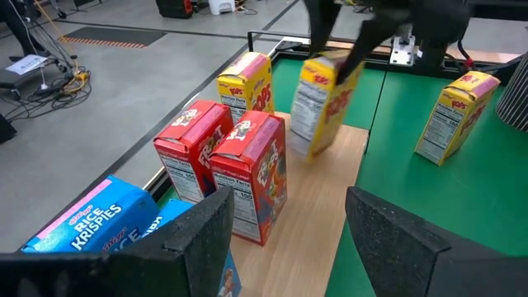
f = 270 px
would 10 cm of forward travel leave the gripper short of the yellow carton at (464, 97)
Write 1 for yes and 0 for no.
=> 1
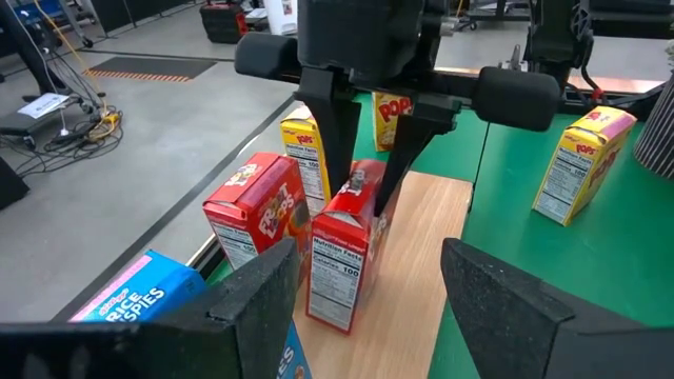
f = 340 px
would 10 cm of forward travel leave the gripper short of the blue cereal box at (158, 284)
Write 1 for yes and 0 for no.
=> 0
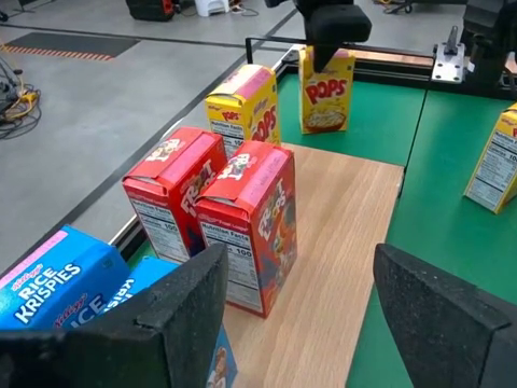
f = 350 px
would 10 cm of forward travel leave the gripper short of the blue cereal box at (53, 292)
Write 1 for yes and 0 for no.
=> 0
